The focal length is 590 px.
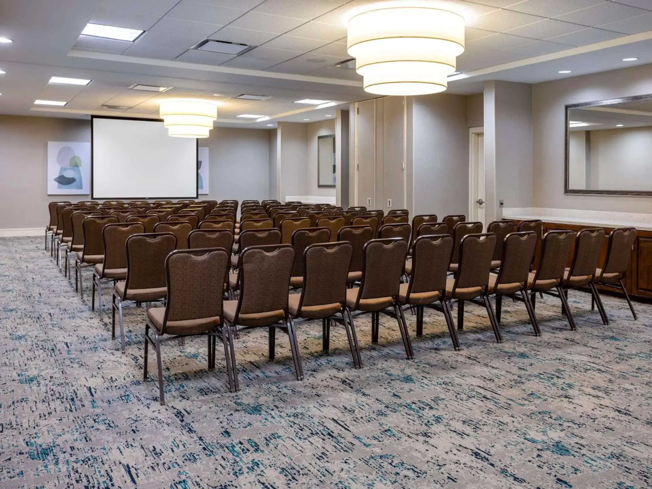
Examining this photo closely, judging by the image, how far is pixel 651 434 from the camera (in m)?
3.14

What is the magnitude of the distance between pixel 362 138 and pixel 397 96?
4.36 ft

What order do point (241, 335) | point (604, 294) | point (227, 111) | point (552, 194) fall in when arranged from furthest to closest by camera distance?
point (227, 111)
point (552, 194)
point (604, 294)
point (241, 335)

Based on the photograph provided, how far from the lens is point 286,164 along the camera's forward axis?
16.8m

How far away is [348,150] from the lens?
44.5 feet

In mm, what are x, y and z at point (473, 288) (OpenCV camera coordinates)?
(1230, 368, 4919)

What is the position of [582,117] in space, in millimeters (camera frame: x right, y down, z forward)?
(3764, -1870, 8646)

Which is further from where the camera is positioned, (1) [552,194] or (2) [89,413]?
(1) [552,194]

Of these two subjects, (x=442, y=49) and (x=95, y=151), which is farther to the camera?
(x=95, y=151)

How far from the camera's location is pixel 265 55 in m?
8.12

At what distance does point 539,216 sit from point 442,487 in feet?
24.2

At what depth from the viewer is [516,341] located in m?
5.03

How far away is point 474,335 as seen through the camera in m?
5.21

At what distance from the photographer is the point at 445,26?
5.87 metres

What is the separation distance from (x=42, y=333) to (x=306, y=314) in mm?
2746

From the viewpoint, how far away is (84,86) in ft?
34.5

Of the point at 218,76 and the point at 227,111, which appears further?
the point at 227,111

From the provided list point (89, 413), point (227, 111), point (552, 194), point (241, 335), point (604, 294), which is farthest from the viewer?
point (227, 111)

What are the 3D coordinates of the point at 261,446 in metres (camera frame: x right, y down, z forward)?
(-0.33, 1.02, 3.00)

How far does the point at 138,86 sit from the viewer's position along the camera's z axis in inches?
409

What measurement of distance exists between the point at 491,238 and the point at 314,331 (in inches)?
70.2

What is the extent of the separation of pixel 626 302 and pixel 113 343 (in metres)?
5.55

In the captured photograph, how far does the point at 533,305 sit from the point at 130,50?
5.91 metres
